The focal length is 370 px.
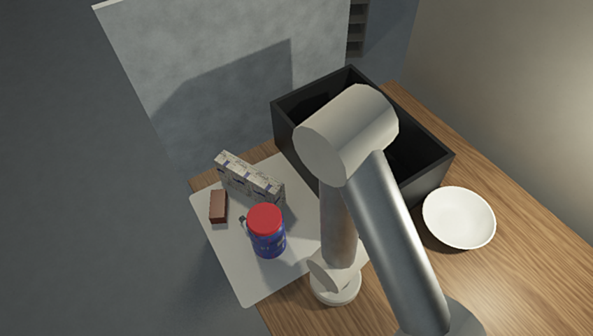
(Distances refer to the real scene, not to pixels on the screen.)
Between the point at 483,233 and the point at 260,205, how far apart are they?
52.9cm

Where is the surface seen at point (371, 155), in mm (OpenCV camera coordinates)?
(85, -15, 420)

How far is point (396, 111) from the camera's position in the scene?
92.0 cm

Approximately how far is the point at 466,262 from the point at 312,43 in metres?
0.852

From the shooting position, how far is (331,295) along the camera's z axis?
2.580 ft

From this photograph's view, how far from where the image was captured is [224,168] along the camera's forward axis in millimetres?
926

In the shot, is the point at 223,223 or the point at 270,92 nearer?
the point at 223,223

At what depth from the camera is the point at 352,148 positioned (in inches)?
15.68

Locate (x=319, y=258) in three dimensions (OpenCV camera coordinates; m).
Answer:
(0.044, 0.171, 0.699)

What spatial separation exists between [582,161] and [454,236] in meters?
0.330

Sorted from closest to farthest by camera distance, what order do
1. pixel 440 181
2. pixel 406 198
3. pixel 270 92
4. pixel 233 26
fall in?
pixel 406 198
pixel 440 181
pixel 233 26
pixel 270 92

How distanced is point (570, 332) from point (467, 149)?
19.27 inches

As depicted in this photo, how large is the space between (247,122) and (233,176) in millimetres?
495

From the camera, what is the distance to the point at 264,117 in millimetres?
1423

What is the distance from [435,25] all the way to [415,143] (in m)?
0.365

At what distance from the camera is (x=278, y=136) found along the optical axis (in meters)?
1.007

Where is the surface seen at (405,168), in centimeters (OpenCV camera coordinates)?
(29.7, 0.1, 100.4)

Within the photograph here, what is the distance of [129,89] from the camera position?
8.150 feet

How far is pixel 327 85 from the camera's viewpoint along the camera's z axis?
1.006 metres

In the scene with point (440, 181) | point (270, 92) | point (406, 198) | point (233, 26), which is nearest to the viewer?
point (406, 198)

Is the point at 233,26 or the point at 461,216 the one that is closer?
the point at 461,216

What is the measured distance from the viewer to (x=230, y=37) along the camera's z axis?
3.579 ft
